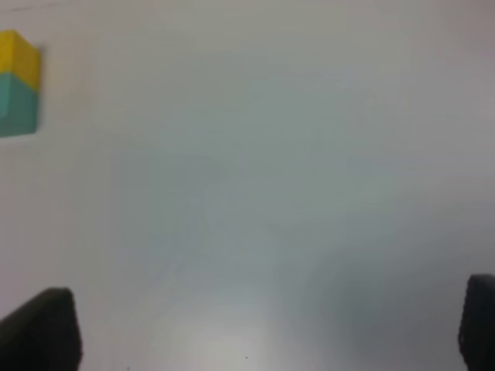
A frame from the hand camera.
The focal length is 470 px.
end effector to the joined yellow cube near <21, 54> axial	317 mm
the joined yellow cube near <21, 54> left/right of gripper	Left
